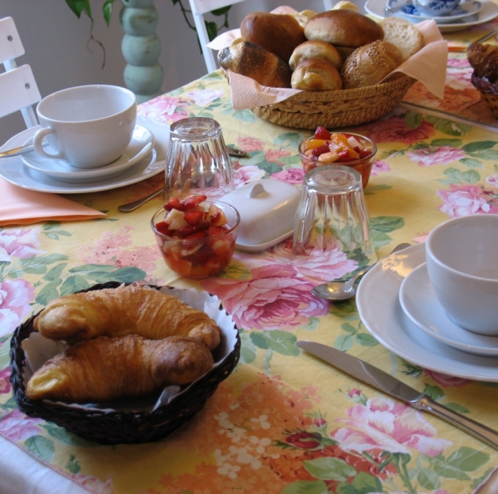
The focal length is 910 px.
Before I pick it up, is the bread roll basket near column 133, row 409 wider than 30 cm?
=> no
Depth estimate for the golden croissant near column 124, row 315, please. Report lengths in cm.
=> 80.0 cm
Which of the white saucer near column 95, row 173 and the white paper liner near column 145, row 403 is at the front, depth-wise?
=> the white paper liner
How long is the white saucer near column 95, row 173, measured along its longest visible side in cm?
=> 16.7 cm
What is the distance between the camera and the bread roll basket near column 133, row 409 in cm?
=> 76.7 cm
